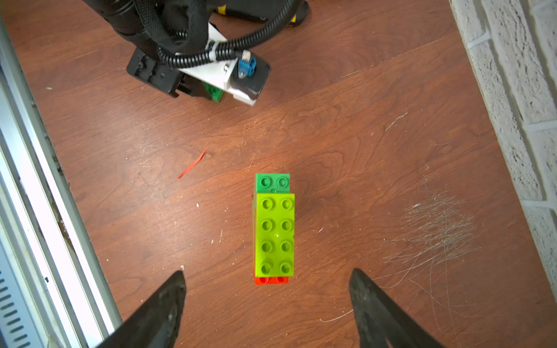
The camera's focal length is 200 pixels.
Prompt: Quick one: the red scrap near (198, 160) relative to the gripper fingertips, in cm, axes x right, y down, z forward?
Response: [-10.9, -6.5, 20.5]

